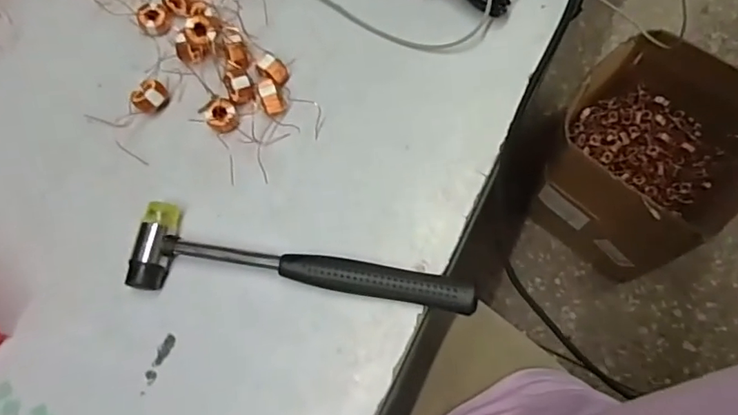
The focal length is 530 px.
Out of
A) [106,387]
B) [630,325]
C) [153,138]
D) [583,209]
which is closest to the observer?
[106,387]

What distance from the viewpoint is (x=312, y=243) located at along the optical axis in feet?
1.269

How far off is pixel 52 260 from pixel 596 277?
95.3cm

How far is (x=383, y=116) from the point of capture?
16.08 inches

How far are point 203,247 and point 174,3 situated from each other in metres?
0.208

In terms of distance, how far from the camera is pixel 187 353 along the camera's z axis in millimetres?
373

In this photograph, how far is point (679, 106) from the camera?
3.274 feet

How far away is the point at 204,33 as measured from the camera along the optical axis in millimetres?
406

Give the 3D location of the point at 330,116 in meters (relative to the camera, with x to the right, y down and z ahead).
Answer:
(-0.029, -0.071, 0.410)

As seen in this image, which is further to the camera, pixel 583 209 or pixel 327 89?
pixel 583 209

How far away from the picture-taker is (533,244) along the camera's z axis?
108.8cm

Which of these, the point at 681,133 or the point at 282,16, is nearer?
the point at 282,16

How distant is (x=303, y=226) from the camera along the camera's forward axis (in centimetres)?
39.1

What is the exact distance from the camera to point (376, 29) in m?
0.434

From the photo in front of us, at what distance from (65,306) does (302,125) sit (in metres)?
0.211

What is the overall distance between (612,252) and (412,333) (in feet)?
2.298

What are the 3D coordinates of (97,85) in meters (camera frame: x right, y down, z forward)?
(-0.220, -0.100, 0.438)

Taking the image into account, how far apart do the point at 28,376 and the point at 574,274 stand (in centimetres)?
93.8

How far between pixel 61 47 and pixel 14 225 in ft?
0.492

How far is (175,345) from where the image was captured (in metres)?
0.374

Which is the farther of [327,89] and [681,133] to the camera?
[681,133]

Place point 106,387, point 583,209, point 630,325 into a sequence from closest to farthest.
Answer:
point 106,387 → point 583,209 → point 630,325

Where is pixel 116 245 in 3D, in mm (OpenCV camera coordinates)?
(-182, 27, 391)
